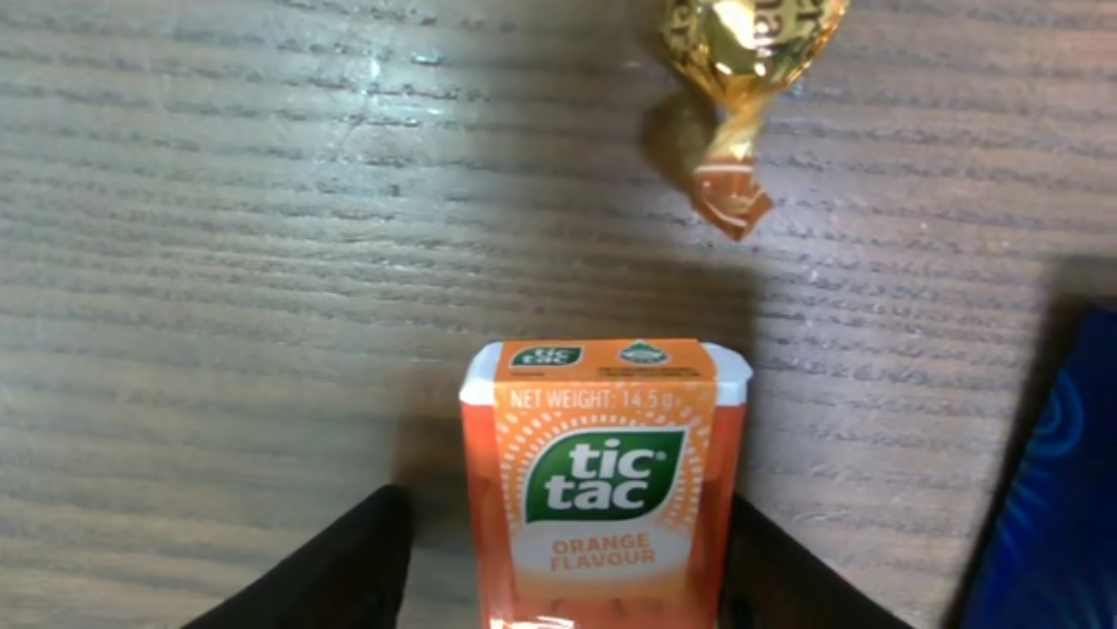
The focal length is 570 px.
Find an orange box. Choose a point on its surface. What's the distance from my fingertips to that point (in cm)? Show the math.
Where the fingertips would meet: at (547, 525), depth ~ 9.6 cm
Orange box: at (603, 420), depth ~ 7.0 cm
Forward = object depth - fingertip depth = 7.0 - 9.6 = -2.6 cm
Right of the fingertips ~ 0.7 cm
Down from the fingertips ~ -2.3 cm
Total distance = sqrt(forward**2 + right**2 + down**2) = sqrt((-2.6)**2 + 0.7**2 + (-2.3)**2) = 3.5 cm
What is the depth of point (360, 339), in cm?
8.4
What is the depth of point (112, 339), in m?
0.09
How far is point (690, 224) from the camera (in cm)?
8.0
